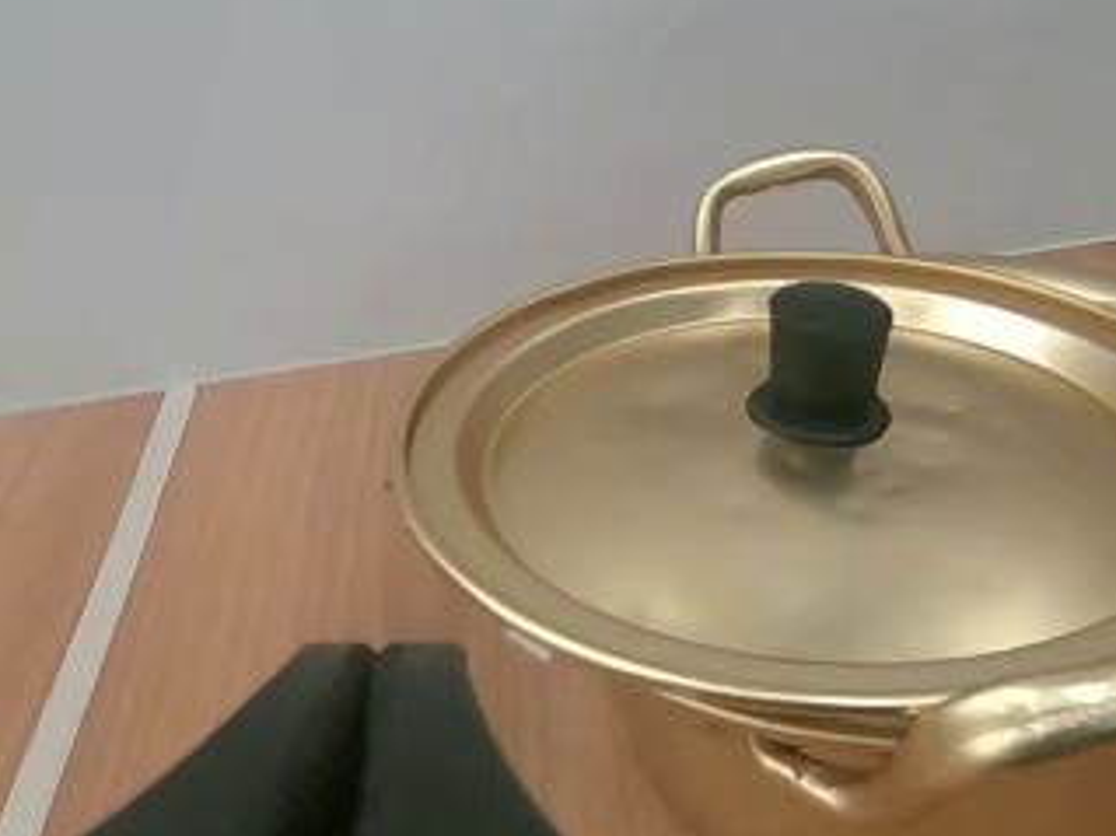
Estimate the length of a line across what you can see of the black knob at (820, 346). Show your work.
True span ≈ 3.1 cm
Opposite edges: (820, 285), (820, 445)
Span in pixels = 445 - 285 = 160 px
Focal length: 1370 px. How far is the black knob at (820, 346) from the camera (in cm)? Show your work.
Distance = focal length × true span / span in pixels = 1370 × 3.1 / 160 = 26.5 cm
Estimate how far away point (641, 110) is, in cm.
45.5
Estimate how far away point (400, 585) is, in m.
0.377
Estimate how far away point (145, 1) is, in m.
0.429
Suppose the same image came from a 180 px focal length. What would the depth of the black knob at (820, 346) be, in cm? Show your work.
Distance = focal length × true span / span in pixels = 180 × 3.1 / 160 = 3.5 cm
